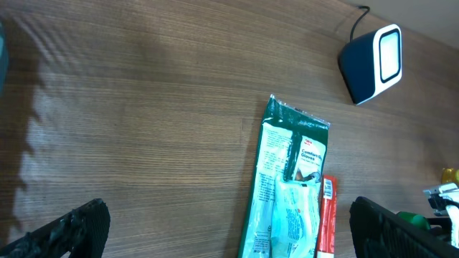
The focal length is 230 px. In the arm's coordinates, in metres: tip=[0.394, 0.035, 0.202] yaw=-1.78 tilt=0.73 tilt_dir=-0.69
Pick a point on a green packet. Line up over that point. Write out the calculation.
Green packet: at (294, 132)
Where the gripper would land: (163, 184)
Offset right in the picture ≈ 0.198 m
Offset up in the picture ≈ 0.081 m
Picture right, in the arm's axes = (cos(yaw), sin(yaw)) = (cos(-1.78), sin(-1.78)) = (-0.208, -0.978)
Picture up, in the arm's axes = (-sin(yaw), cos(yaw)) = (0.978, -0.208)
Move = offset right × picture right + offset up × picture up = 0.198 × (-0.208, -0.978) + 0.081 × (0.978, -0.208) = (0.038, -0.210) m
Target = tip + move = (0.394, 0.035) + (0.038, -0.210) = (0.432, -0.175) m
Distance to move = √(0.038² + (-0.210)²) = 0.213 m
Already lined up (within 0.02 m)? 0.213 ≥ 0.02, so no
